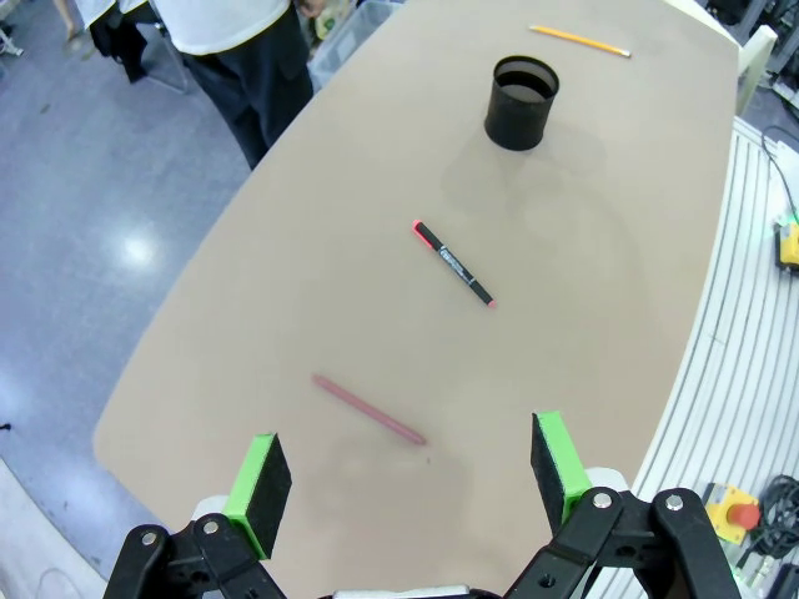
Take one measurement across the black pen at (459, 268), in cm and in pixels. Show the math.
True size ≈ 13.6 cm
Endpoints: (413, 222), (495, 303)
Size in the image = √((495 − 413)² + (303 − 222)²) = 115 px
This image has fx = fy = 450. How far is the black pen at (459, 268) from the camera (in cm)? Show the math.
Distance = focal length × true size ÷ size in the image = 450 × 13.6 ÷ 115 = 53.2 cm
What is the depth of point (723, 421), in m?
0.577
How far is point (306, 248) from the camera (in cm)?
54.1
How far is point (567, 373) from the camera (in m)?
0.482
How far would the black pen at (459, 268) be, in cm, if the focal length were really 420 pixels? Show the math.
Distance = focal length × true size ÷ size in the image = 420 × 13.6 ÷ 115 = 49.7 cm
